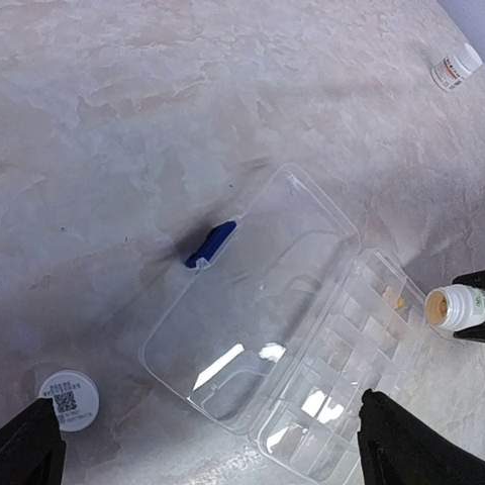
Question: If I tell you to grab whichever is farther left in the image, which do you take, the small white round cap at pixel <73, 391> or the small white round bottle at pixel <457, 307>? Answer in JSON.
Answer: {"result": "the small white round cap"}

Question: Suppose the right side of the image were blacked out. Would the small white round bottle at pixel <457, 307> be hidden? Answer in JSON.
Answer: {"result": "yes"}

Question: If you cut the photo in half but wanted to keep the small white round cap at pixel <73, 391>, which half would you keep, right or left? Answer in JSON.
Answer: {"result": "left"}

